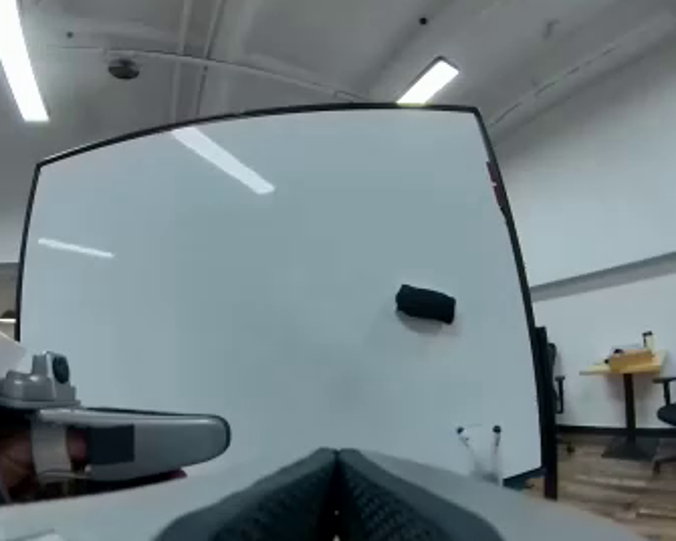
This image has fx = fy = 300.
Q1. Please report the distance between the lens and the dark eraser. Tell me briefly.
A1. The depth is 564 millimeters.

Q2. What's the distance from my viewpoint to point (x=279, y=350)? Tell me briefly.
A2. 560 millimeters.

